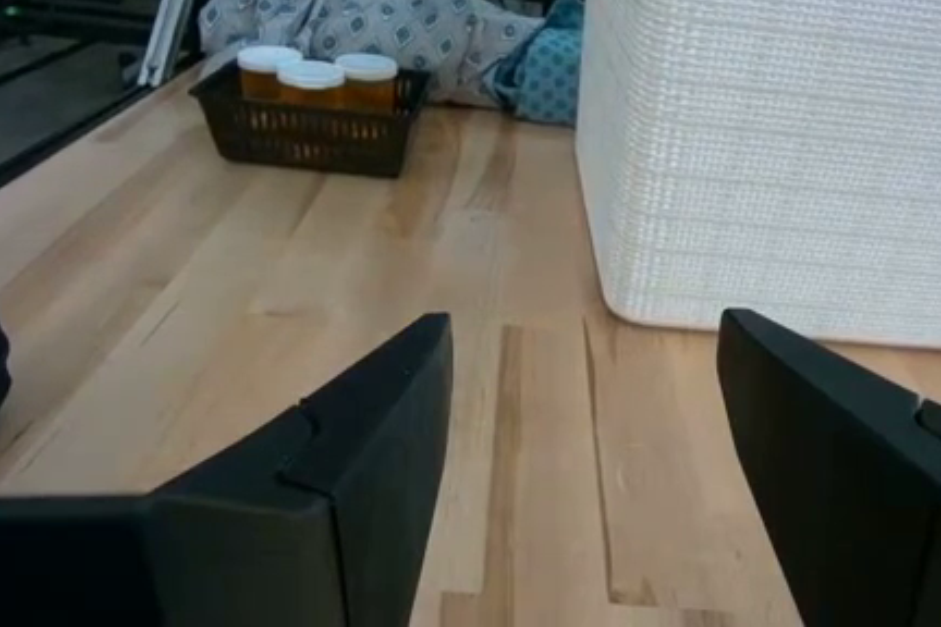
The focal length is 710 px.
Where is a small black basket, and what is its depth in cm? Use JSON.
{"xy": [269, 133], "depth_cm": 48.4}
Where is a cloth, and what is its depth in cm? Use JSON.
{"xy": [534, 81], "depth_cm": 62.9}
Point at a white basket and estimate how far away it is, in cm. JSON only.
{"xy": [909, 116], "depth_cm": 32.0}
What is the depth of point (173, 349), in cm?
33.1
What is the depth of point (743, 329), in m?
0.097
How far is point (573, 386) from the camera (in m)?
0.347
